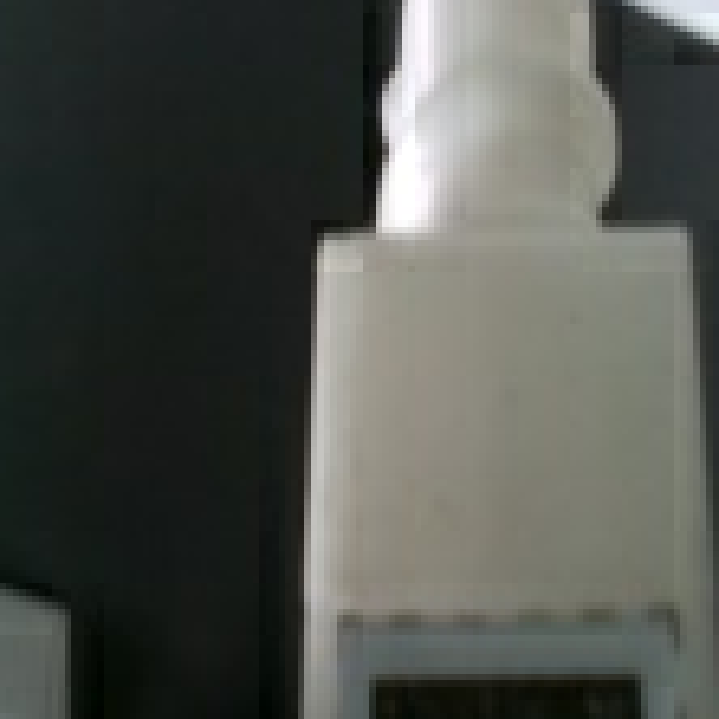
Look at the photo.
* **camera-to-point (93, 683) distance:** 14.3 inches.
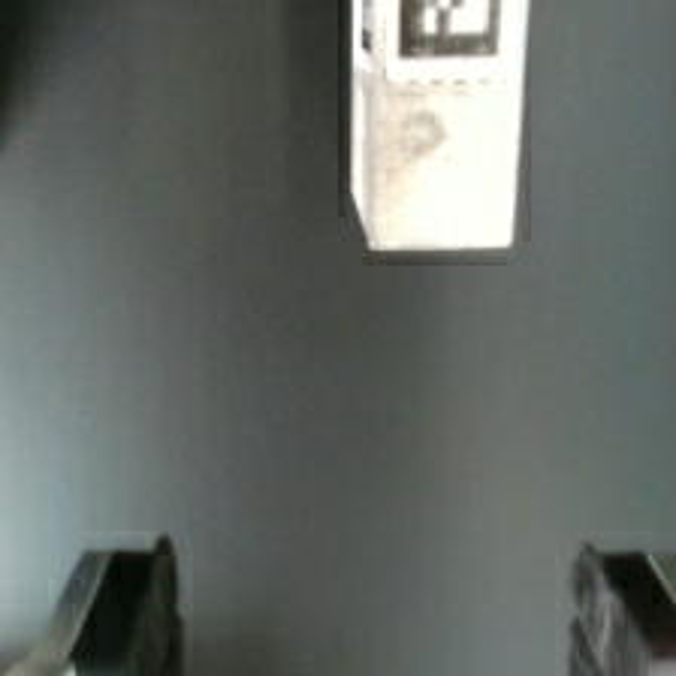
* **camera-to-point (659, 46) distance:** 5.1 inches.
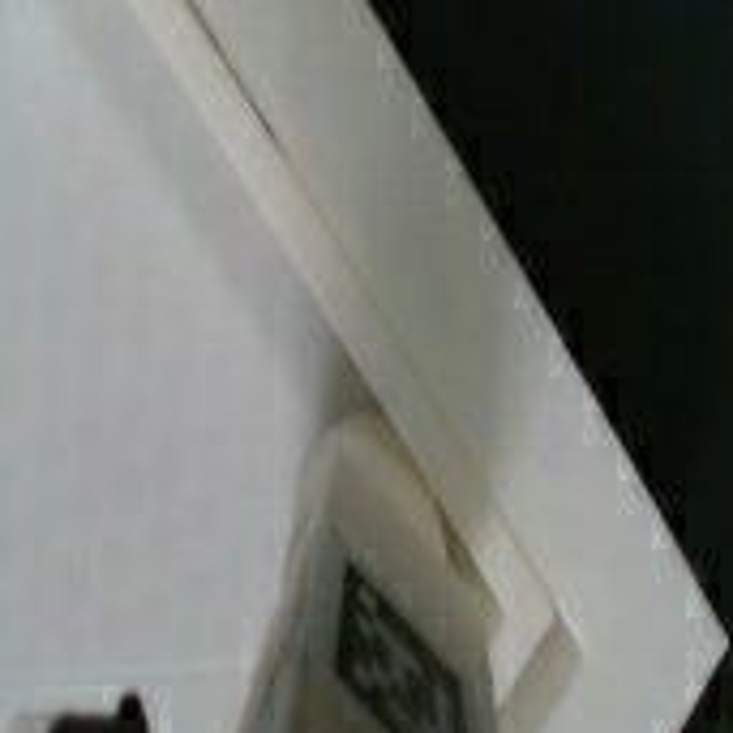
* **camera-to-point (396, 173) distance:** 4.6 inches.
